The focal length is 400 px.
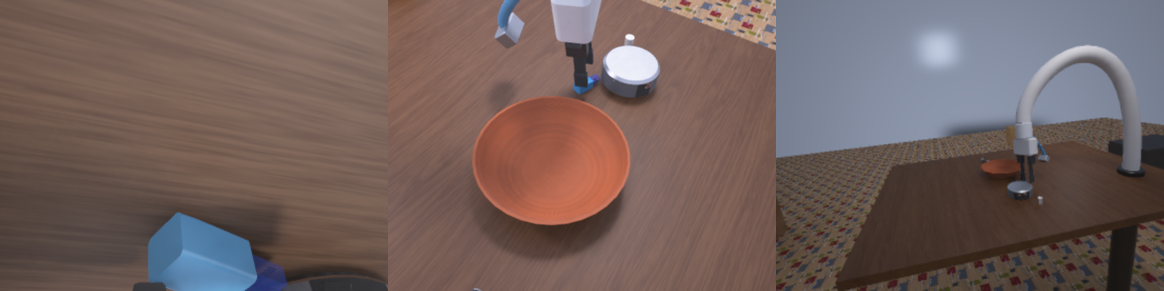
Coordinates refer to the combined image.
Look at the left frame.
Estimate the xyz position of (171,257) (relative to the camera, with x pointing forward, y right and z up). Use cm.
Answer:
(10.0, -0.5, -2.8)

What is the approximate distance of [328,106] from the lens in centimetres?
9.1

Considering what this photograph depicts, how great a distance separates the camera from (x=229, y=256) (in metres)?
0.107

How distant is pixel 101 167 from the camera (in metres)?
0.097

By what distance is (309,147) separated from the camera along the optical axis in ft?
0.323

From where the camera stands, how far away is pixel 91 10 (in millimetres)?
74

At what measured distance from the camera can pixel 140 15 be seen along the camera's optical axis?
0.246 ft

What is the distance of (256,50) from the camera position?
0.265 ft

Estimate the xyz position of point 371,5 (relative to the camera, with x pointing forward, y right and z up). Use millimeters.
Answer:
(77, 35, 27)

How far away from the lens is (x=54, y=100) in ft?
0.277

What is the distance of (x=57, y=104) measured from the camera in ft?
0.280
